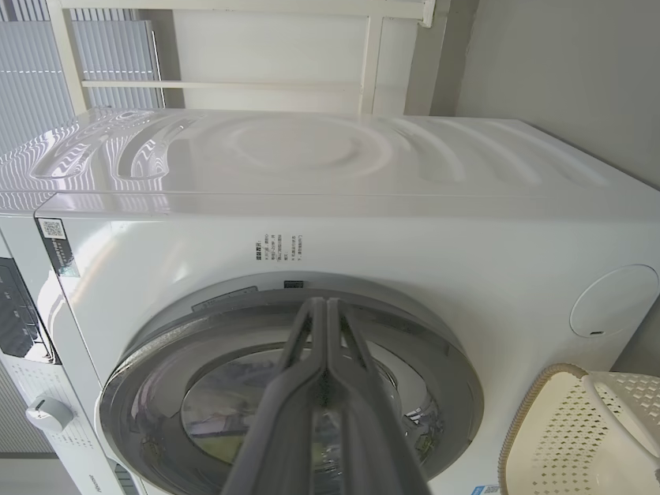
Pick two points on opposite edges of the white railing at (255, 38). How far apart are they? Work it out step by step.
True span ≈ 74.7 cm
Edge pixels: (54, 38), (380, 38)
Span in the image = 380 - 54 = 326 px
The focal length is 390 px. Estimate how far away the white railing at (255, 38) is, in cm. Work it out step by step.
Distance from the camera = focal length * true span / span in the image = 390 * 74.7 / 326 = 89.4 cm
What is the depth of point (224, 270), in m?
0.36
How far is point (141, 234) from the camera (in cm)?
33.7
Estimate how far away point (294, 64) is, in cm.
100.4
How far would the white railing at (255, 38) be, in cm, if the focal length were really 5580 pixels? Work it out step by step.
Distance from the camera = focal length * true span / span in the image = 5580 * 74.7 / 326 = 1278.6 cm
